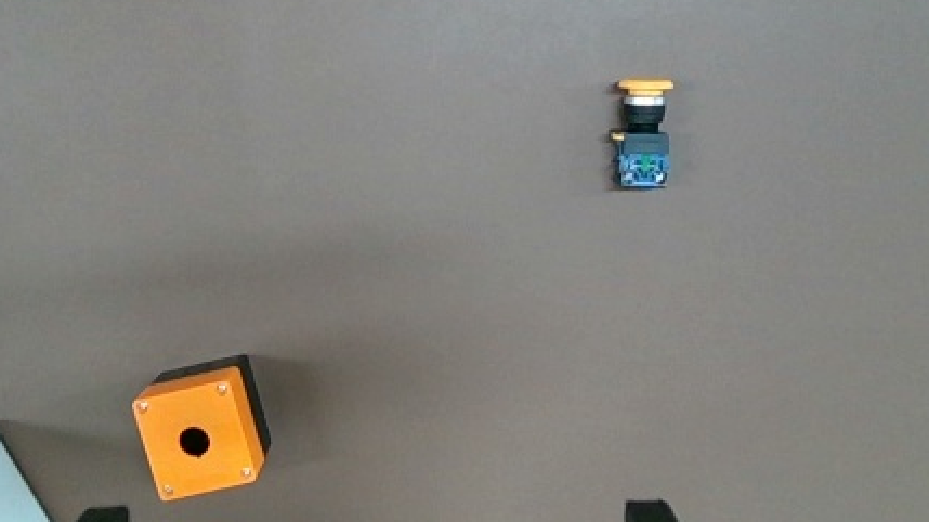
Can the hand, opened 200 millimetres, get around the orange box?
Yes
